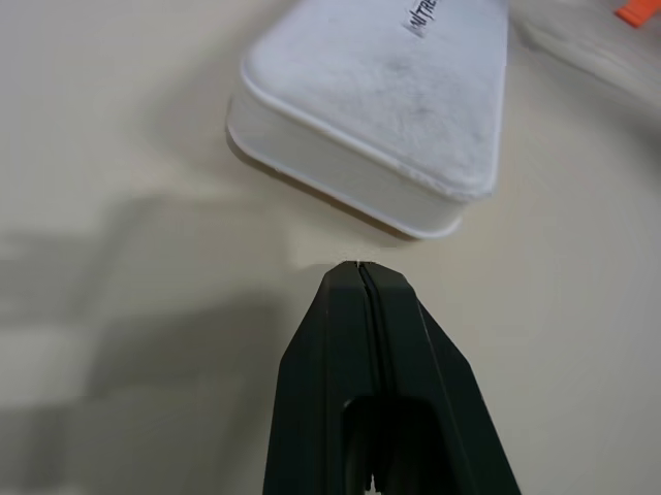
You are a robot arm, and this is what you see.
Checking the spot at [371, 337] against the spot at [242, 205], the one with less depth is the spot at [371, 337].
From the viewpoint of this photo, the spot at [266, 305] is 10 centimetres away.
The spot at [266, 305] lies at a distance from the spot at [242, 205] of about 3 centimetres.
